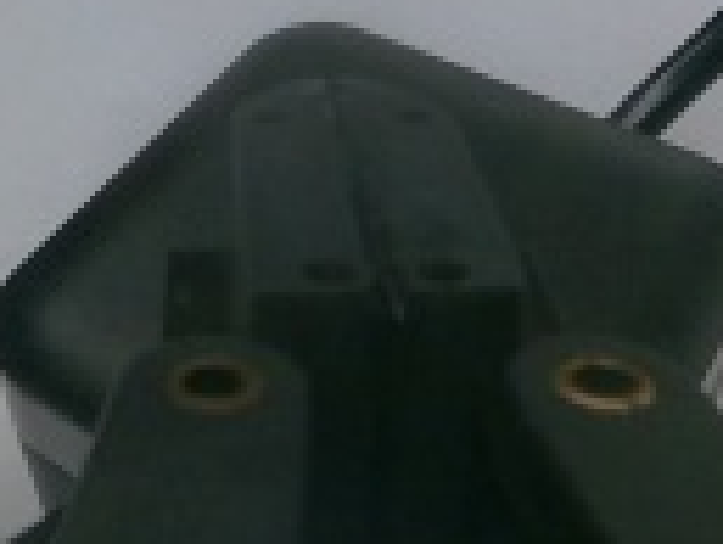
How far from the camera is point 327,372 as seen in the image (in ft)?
0.256

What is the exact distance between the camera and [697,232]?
10.4cm

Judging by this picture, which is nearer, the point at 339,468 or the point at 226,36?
the point at 339,468

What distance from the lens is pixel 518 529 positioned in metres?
0.076

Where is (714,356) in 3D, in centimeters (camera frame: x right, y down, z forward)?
(2.6, 0.6, 9.4)

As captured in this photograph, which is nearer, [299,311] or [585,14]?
[299,311]

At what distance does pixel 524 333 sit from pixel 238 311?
0.73 inches

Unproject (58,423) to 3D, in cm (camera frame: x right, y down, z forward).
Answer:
(-2.3, 1.1, 9.1)

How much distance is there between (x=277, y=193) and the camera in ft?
0.292

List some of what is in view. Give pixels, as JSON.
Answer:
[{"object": "black cube-shaped socket block", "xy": [159, 249]}]

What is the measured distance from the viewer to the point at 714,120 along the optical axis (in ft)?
0.695

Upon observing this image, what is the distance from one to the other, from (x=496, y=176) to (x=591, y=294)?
15 mm

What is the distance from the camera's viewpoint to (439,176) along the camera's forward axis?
3.60 inches

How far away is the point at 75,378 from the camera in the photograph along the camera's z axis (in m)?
0.090

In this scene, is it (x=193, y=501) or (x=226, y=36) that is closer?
(x=193, y=501)

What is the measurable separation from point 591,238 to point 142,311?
0.037 metres

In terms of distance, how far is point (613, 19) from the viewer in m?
0.230

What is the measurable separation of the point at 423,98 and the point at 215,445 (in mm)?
53
